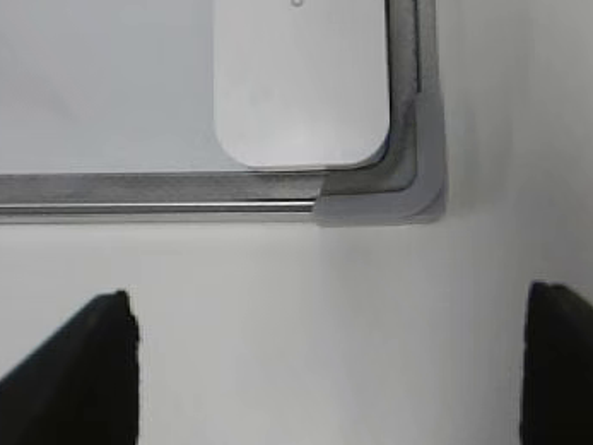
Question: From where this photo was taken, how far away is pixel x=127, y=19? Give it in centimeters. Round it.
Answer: Looks like 34 centimeters.

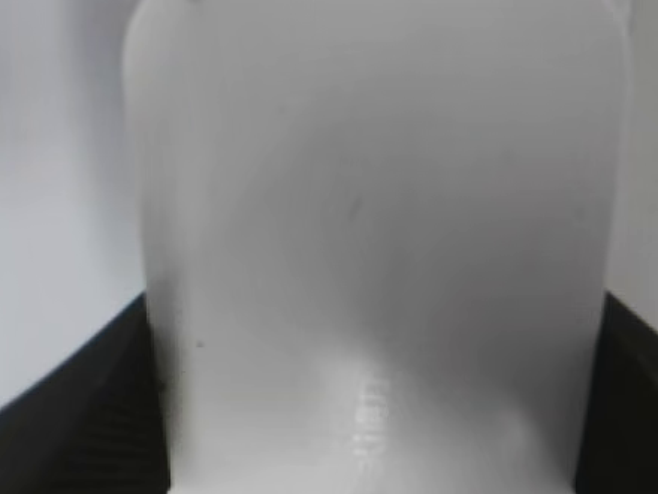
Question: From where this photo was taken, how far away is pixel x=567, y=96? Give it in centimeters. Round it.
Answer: Looks like 9 centimeters.

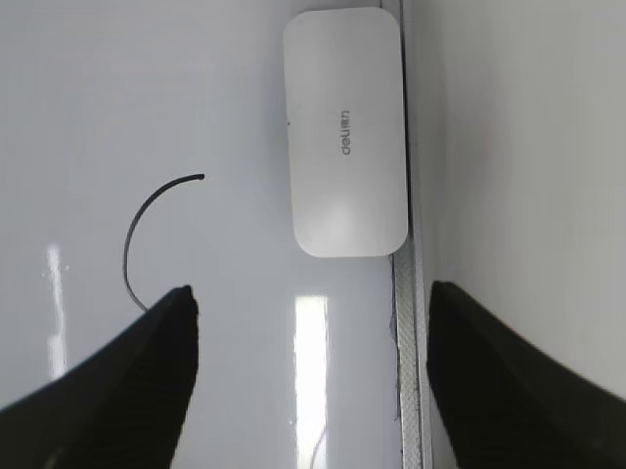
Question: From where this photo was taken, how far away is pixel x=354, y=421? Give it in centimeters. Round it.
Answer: Looks like 29 centimeters.

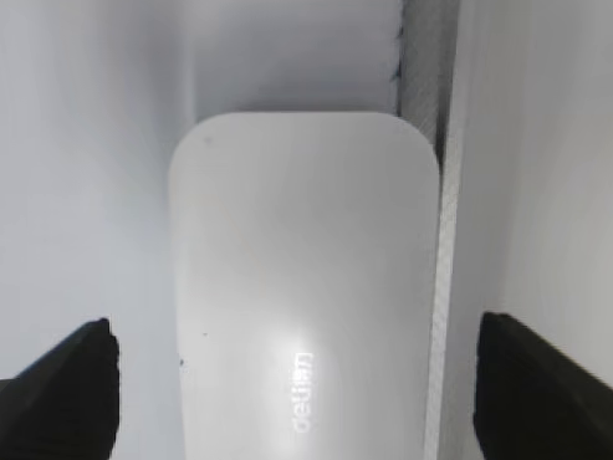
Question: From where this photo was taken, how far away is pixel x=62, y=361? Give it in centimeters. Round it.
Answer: Looks like 10 centimeters.

